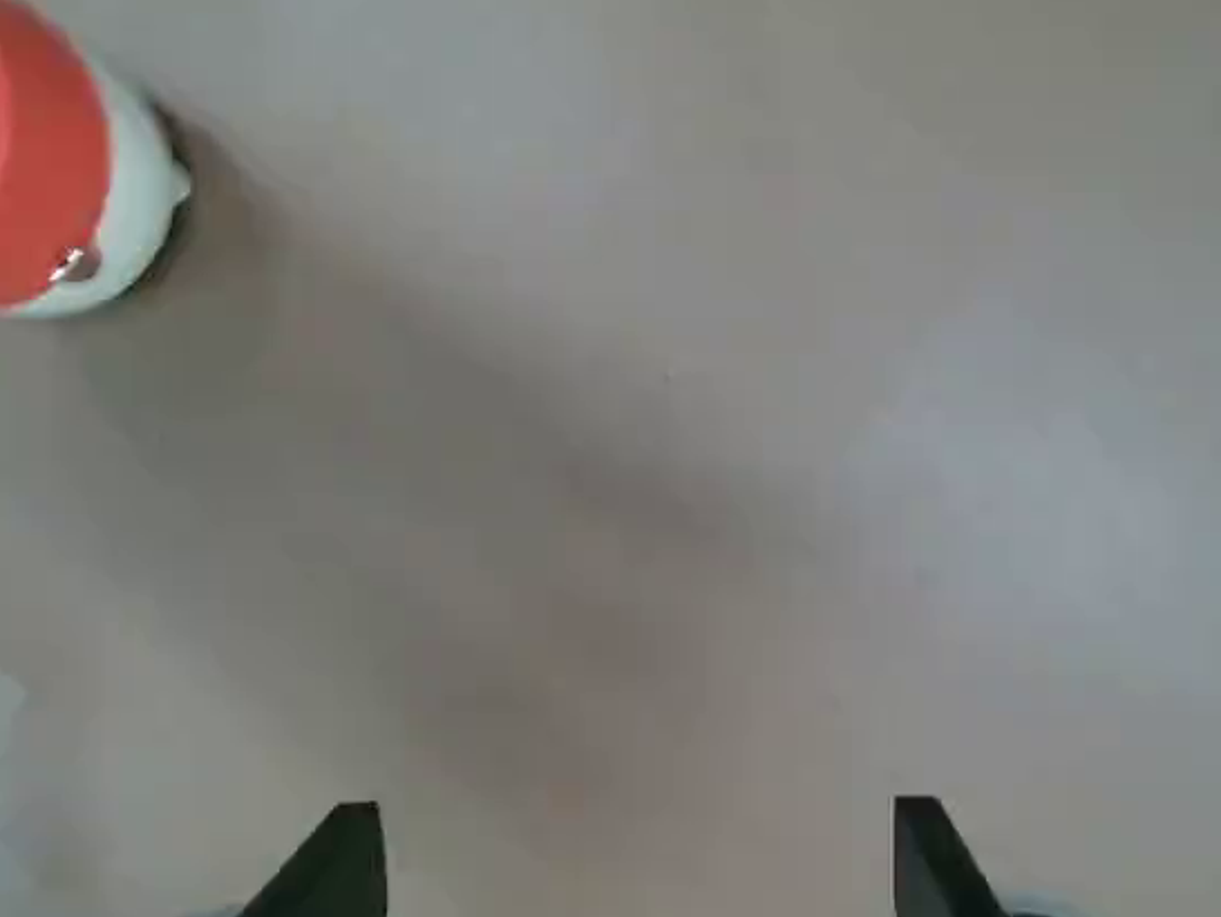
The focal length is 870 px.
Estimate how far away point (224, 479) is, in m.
0.589
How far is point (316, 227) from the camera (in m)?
0.570
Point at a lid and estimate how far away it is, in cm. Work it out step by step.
Location: (43, 139)
Opposite edges: (42, 21), (42, 294)
Span in the image = 294 - 21 = 273 px
Actual span: about 14.8 cm
Depth = focal length * actual span / span in the image = 870 * 14.8 / 273 = 47.2 cm
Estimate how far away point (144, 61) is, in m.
0.594
